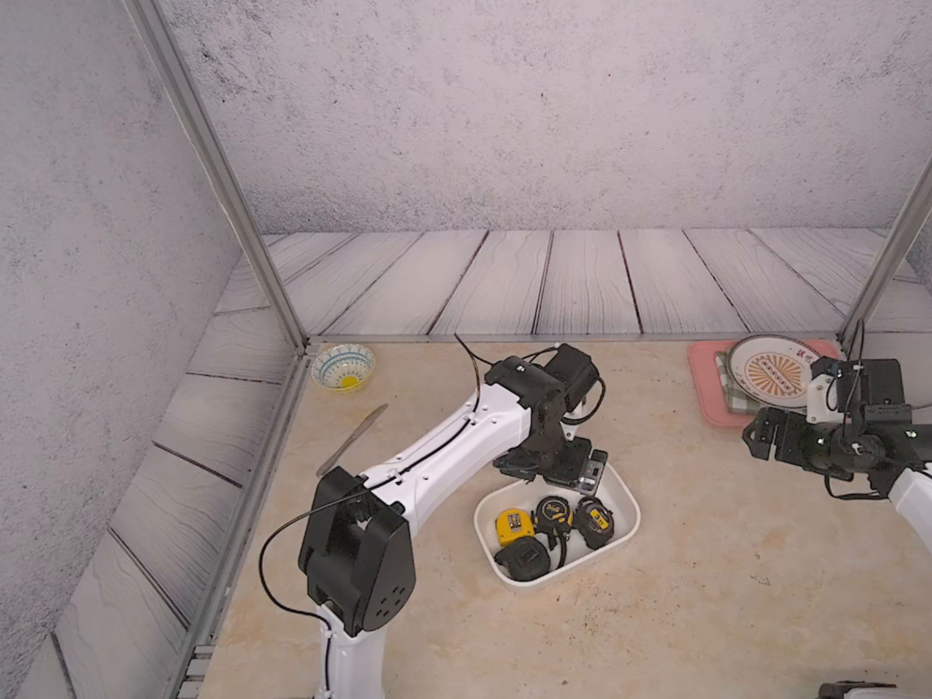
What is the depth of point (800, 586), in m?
0.89
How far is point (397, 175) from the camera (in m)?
1.00
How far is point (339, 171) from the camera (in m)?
0.99
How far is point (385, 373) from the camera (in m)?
1.18
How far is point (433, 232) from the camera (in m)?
1.09
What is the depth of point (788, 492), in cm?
99.8
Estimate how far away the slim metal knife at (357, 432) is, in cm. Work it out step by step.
Edge pixels: (329, 460), (385, 404)
Physical size ≈ 15.2 cm
Apparent size = √((385 − 329)² + (460 − 404)²) = 79 px
Focal length ≈ 580 px
Depth = focal length × physical size ÷ apparent size = 580 × 15.2 ÷ 79 = 111.6 cm
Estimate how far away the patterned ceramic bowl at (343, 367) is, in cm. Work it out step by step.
Edge pixels: (309, 367), (377, 367)
Physical size ≈ 13.0 cm
Apparent size = 377 − 309 = 68 px
Depth = focal length × physical size ÷ apparent size = 580 × 13.0 ÷ 68 = 110.9 cm
